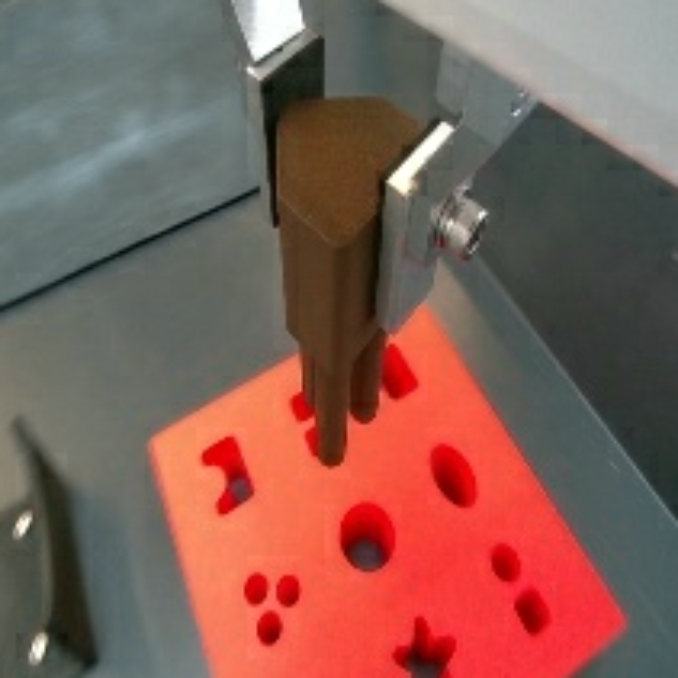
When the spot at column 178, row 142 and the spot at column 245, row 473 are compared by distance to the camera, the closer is the spot at column 245, row 473.
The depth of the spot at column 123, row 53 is 485 millimetres.
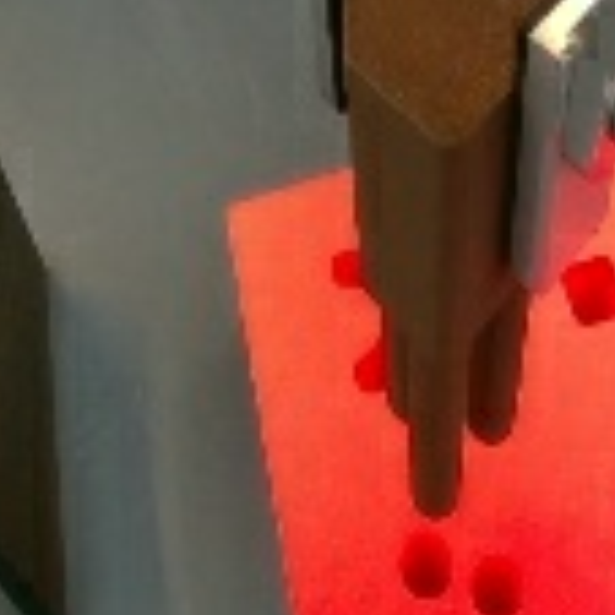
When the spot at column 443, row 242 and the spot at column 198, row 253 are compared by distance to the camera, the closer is the spot at column 443, row 242.
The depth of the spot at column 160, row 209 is 360 millimetres.
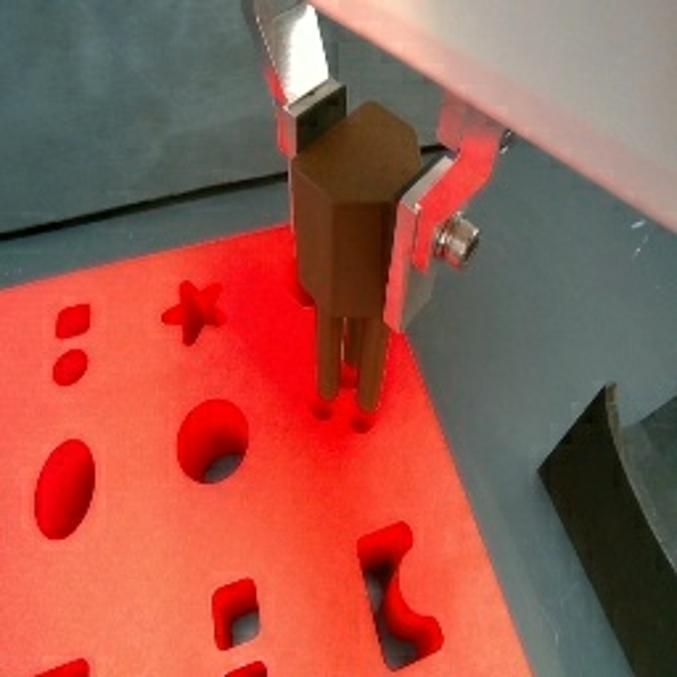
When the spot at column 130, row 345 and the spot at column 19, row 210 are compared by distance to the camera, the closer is the spot at column 130, row 345.
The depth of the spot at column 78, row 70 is 321 millimetres.
